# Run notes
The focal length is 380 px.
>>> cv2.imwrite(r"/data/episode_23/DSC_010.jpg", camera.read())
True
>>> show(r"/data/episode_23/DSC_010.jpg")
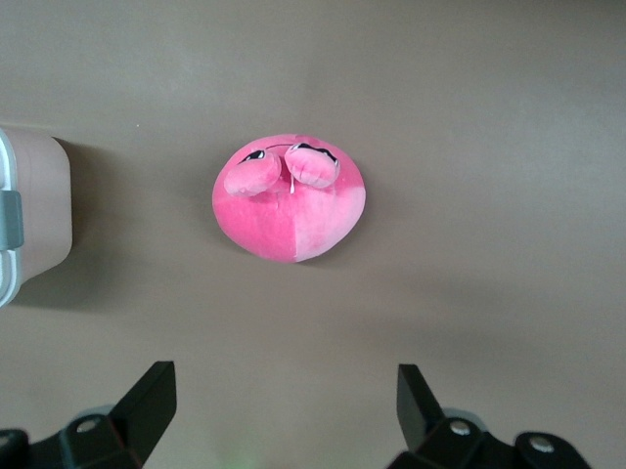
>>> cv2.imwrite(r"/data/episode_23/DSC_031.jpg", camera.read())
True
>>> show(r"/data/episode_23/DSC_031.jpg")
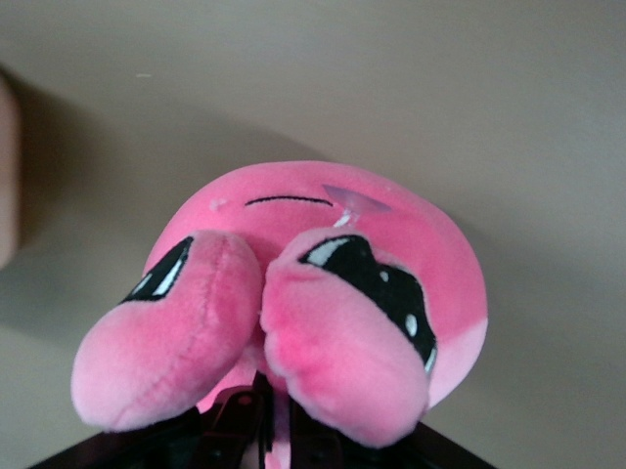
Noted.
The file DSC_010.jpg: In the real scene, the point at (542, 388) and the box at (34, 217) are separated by seventy-six centimetres, point to point.
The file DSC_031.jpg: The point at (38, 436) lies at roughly forty-four centimetres from the camera.
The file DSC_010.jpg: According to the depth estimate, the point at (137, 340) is sixty centimetres from the camera.
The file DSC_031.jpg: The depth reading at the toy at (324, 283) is eleven centimetres.
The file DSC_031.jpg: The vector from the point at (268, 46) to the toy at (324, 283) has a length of twenty-one centimetres.
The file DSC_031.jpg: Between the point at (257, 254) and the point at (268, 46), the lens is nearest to the point at (257, 254).
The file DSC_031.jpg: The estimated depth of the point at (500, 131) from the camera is twenty-six centimetres.
